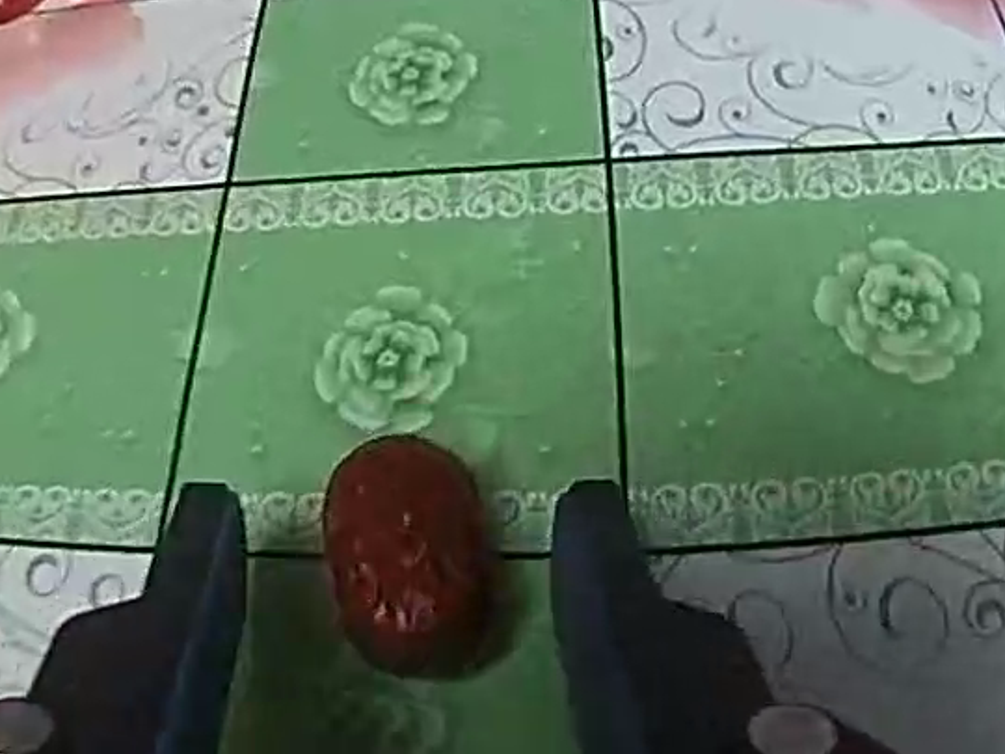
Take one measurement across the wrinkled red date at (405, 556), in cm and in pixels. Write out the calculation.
Actual size ≈ 1.7 cm
Edges: (326, 556), (490, 556)
Size in pixels = 490 − 326 = 164 px
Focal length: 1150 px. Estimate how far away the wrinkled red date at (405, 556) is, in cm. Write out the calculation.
Depth = focal length × actual size / size in pixels = 1150 × 1.7 / 164 = 11.9 cm
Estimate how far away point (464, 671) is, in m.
0.119
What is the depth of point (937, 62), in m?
0.164
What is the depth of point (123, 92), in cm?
19.4
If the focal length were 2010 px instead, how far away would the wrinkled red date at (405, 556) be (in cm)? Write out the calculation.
Depth = focal length × actual size / size in pixels = 2010 × 1.7 / 164 = 20.8 cm
